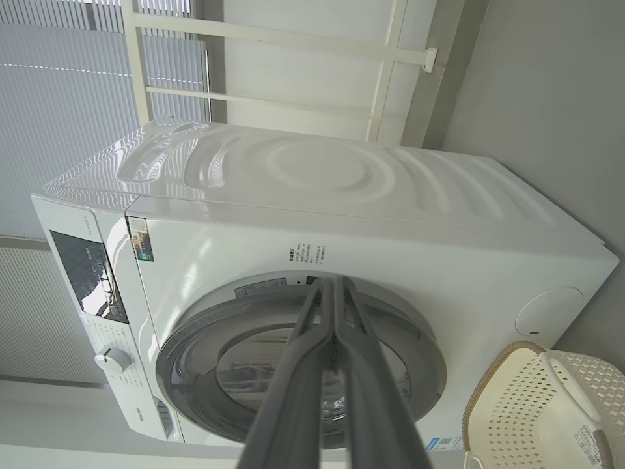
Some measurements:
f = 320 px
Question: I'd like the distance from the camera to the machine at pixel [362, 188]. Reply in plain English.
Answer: Roughly 20.3 inches from the viewpoint.

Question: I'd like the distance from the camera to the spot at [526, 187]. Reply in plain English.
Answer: Roughly 23.7 inches from the viewpoint.

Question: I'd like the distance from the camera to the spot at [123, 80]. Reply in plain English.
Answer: Roughly 41.3 inches from the viewpoint.

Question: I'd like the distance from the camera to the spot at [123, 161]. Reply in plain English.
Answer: Roughly 19.8 inches from the viewpoint.

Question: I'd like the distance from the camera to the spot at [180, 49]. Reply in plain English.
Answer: Roughly 40.1 inches from the viewpoint.

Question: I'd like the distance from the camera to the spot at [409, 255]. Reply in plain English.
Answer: Roughly 16.5 inches from the viewpoint.

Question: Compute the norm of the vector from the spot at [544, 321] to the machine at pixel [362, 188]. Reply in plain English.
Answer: Straight line: 14.2 inches.

